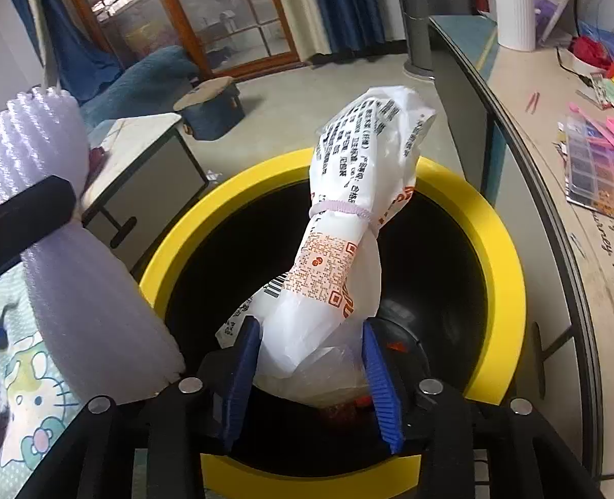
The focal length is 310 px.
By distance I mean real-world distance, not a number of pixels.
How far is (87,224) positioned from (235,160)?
77.3cm

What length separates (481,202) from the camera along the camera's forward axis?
18.3 cm

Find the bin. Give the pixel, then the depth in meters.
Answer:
[491,231], 0.171 meters

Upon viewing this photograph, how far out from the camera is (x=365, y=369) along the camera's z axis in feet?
0.361

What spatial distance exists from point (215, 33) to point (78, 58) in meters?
1.159

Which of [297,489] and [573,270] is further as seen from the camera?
[573,270]

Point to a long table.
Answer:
[593, 282]

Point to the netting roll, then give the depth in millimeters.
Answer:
(74, 246), 88 millimeters

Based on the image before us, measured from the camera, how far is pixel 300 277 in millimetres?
113

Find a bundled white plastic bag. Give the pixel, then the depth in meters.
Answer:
[354,220], 0.124 meters

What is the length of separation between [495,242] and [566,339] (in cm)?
19.5

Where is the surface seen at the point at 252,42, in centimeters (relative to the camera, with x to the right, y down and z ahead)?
(-40.5, -152.4, 191.0)

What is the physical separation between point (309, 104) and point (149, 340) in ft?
5.042

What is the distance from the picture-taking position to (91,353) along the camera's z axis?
3.41 inches

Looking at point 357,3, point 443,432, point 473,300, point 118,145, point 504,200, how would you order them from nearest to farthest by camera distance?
point 443,432 → point 473,300 → point 504,200 → point 118,145 → point 357,3

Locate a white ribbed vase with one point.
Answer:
[514,11]

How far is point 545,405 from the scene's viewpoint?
26.1 cm

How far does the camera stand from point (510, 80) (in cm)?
41.6

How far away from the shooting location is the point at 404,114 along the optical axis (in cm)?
13.3

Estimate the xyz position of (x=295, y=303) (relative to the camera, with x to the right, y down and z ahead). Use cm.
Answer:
(-0.4, 1.9, 10.8)

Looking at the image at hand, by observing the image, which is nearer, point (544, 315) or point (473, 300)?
point (473, 300)

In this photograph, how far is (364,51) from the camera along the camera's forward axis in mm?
1634
